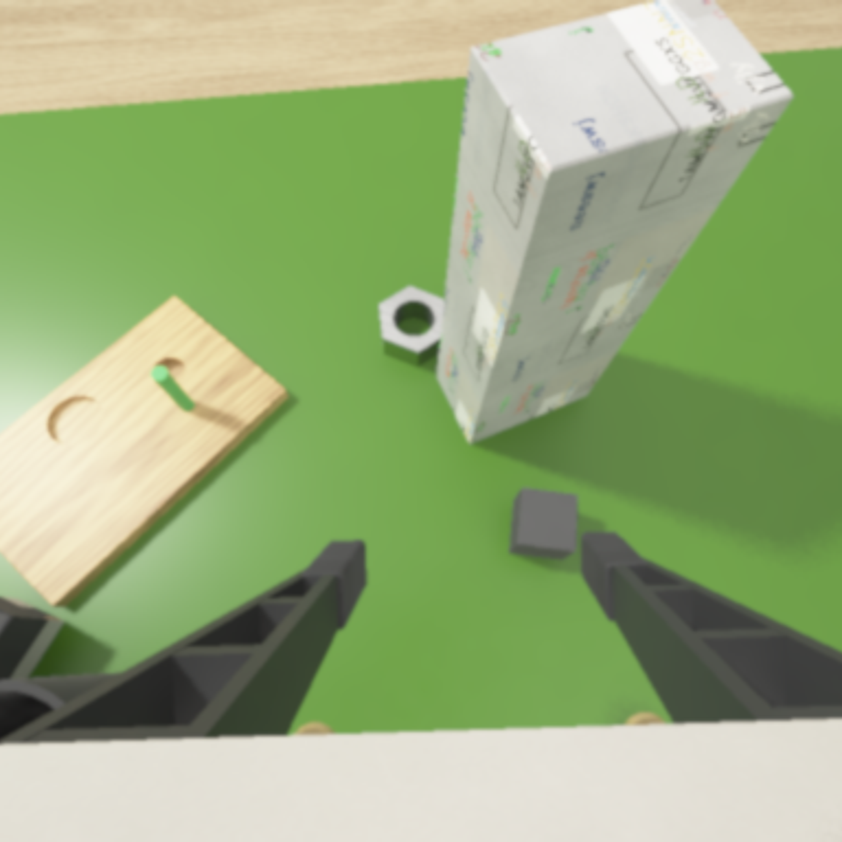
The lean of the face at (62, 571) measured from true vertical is 90°.
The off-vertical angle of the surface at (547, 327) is 0°.
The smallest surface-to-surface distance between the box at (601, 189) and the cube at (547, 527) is 4.0 cm.
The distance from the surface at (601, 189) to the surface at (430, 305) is 19.4 cm.
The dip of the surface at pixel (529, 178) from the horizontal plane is 90°.
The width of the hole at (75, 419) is 2.9 cm.
